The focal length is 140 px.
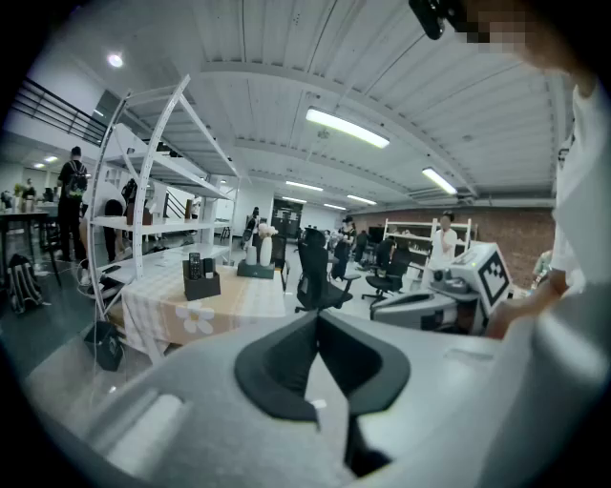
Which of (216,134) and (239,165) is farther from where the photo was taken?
(239,165)

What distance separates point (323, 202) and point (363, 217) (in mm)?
1893

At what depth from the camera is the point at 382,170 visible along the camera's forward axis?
3.202 meters

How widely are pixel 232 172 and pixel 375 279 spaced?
9.862ft

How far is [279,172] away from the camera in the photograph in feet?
14.657

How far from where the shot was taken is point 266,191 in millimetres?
4952

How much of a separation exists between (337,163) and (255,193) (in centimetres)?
320.5

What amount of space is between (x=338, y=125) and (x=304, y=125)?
0.877 m

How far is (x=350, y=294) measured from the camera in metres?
1.587

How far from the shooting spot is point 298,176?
4701 mm

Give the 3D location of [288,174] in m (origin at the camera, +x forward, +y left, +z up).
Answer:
(4.629, 0.780, 2.317)

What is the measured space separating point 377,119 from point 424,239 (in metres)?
3.578

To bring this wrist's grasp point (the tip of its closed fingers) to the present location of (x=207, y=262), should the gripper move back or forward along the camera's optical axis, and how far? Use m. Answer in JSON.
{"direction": "forward", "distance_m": 0.489}

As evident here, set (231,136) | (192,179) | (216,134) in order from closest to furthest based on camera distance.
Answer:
1. (192,179)
2. (216,134)
3. (231,136)

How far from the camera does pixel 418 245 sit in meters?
3.834

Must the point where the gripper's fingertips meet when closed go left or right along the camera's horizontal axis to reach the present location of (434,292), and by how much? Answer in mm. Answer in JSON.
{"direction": "right", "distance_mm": 179}

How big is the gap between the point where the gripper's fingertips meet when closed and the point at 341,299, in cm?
146.1

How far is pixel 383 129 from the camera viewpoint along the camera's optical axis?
70.03 inches

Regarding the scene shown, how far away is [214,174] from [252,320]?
2.732 metres

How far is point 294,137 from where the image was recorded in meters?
2.496

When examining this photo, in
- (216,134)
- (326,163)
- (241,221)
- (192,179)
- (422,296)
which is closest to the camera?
(422,296)

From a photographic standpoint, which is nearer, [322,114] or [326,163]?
[322,114]

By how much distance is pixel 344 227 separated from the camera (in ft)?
11.315

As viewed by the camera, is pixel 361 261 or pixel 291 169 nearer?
pixel 291 169

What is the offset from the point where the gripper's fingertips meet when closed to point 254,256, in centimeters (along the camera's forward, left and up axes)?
(86.1, 41.0, -4.9)

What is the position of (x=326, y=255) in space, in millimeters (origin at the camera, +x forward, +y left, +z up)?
(1235, -133, -117)

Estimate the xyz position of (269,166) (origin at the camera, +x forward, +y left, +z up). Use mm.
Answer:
(4050, 1292, 2355)
